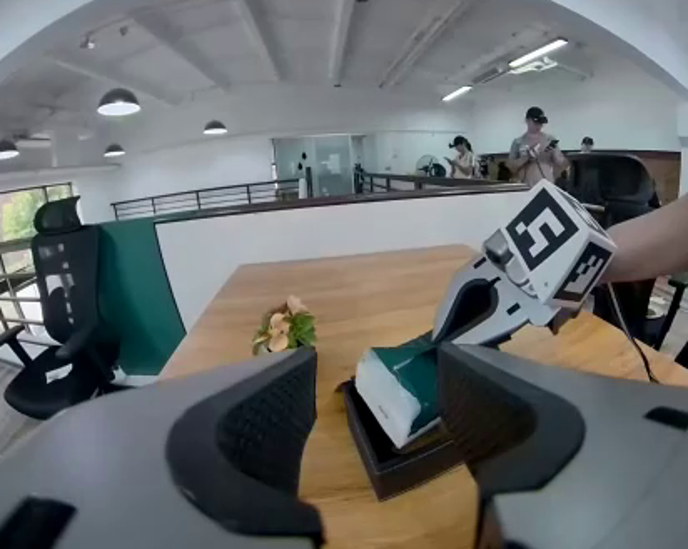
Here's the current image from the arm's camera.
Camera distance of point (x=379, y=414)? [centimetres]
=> 24.0 cm
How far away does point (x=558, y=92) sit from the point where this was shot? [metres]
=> 2.950 m
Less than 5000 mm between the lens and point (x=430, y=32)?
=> yes
